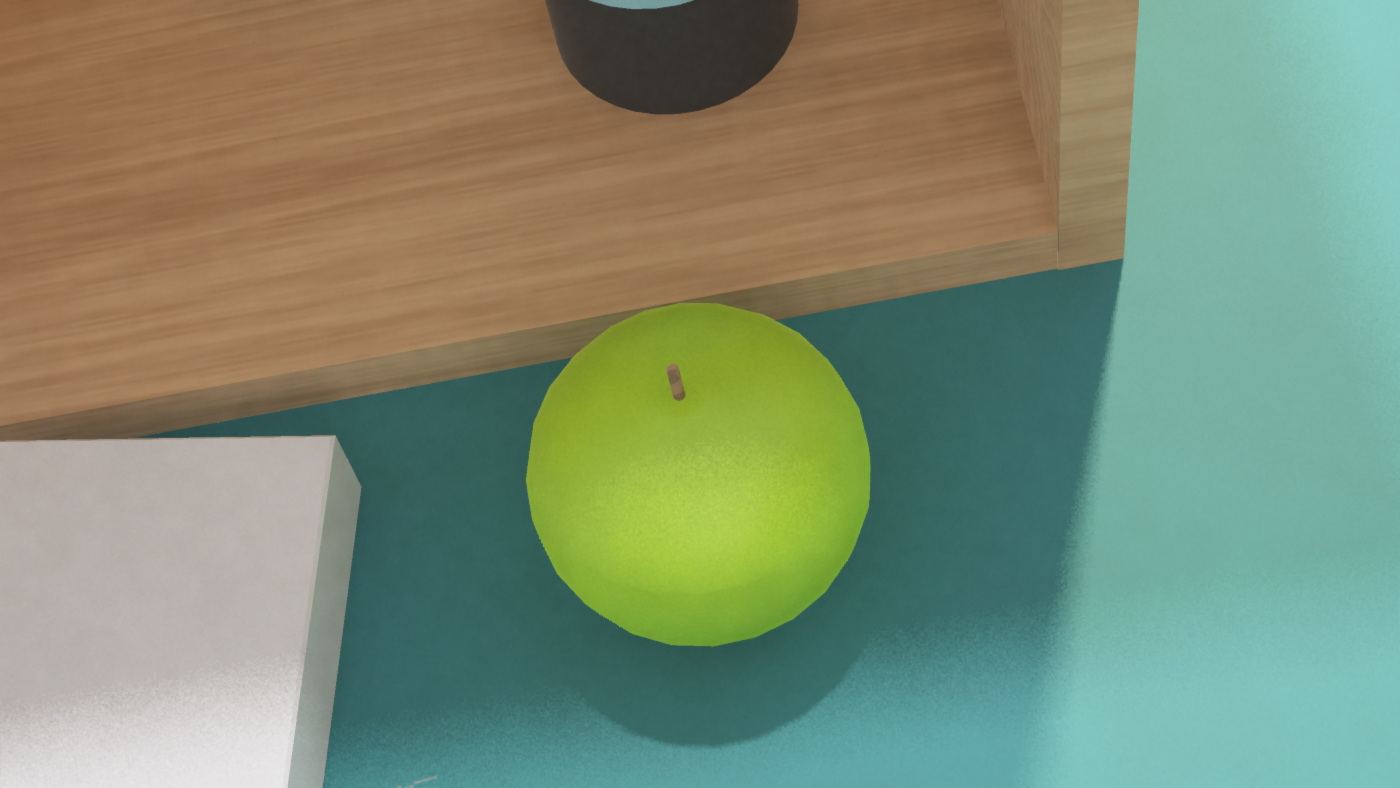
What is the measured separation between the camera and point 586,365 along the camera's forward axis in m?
0.499

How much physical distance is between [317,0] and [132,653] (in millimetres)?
183

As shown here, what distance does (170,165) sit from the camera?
1.948 feet

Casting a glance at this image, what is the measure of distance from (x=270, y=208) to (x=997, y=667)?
205 millimetres

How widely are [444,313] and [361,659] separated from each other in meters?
0.082

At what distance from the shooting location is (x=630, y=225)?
569 millimetres

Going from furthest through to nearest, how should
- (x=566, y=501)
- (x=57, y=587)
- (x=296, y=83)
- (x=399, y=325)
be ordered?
(x=296, y=83) > (x=399, y=325) > (x=57, y=587) > (x=566, y=501)

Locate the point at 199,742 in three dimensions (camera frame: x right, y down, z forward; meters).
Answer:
(-0.103, 0.072, 0.505)

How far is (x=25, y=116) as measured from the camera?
607 mm

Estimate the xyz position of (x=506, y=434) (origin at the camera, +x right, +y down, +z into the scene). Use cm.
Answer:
(-4.4, 0.9, 56.3)

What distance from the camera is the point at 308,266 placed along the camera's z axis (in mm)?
574

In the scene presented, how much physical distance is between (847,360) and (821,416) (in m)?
0.072

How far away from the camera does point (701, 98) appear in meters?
0.580

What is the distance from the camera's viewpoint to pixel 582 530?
48.9 centimetres

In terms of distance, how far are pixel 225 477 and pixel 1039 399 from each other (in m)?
0.182

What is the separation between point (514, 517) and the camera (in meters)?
0.552

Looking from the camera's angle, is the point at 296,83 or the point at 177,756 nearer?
the point at 177,756

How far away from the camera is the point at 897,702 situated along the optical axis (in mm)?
519

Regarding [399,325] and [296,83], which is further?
[296,83]

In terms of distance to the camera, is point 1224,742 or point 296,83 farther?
point 296,83

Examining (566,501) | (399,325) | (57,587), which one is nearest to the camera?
(566,501)

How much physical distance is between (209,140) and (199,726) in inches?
6.26

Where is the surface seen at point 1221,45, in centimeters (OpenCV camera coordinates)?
(12.6, -8.4, 59.4)
